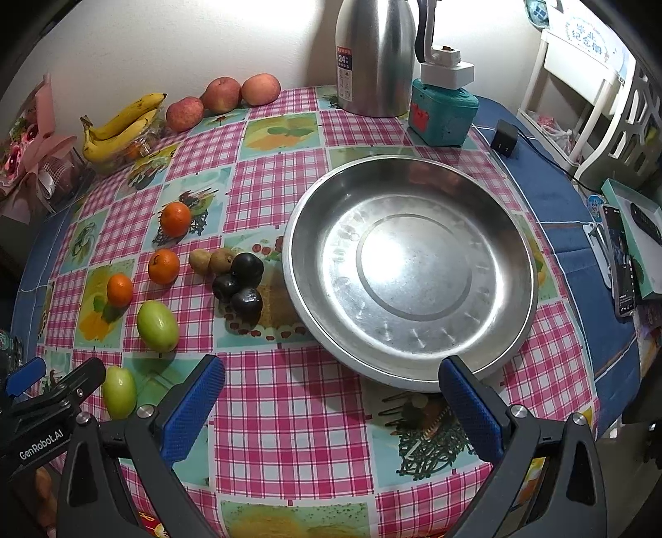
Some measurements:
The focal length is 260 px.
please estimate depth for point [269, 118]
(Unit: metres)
0.346 metres

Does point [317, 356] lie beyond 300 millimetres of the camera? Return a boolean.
False

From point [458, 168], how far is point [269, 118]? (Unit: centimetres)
30.2 centimetres

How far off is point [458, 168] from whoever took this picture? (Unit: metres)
0.280 metres

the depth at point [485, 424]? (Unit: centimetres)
6.1 centimetres

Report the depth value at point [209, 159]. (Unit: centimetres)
30.8 centimetres

